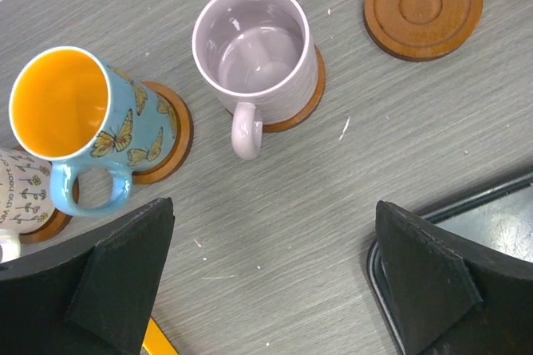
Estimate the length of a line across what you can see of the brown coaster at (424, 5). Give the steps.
Real size: about 10.6 cm
Opposite edges: (365, 16), (479, 16)
Apparent size = 479 - 365 = 114 px
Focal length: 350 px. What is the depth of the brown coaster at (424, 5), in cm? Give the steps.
Distance from the camera = focal length * real size / apparent size = 350 * 10.6 / 114 = 32.5 cm
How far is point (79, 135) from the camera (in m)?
0.307
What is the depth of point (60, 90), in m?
0.286
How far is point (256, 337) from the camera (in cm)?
33.2
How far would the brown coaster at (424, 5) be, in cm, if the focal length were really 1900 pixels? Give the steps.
Distance from the camera = focal length * real size / apparent size = 1900 * 10.6 / 114 = 176.7 cm
